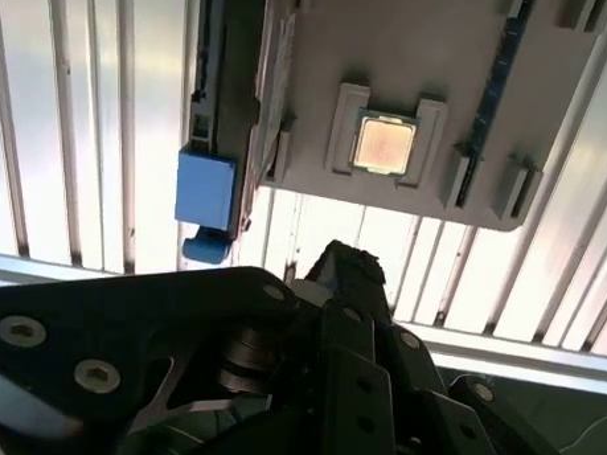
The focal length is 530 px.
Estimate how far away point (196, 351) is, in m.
0.105
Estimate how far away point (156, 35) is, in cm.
31.1
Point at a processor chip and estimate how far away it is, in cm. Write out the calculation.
Position in the image: (385, 136)
Edge pixels: (377, 172), (390, 117)
Apparent size = √((390 - 377)² + (172 - 117)²) = 57 px
True size ≈ 3.3 cm
Distance from the camera = focal length · true size / apparent size = 530 · 3.3 / 57 = 30.7 cm
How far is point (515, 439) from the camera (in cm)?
11.1
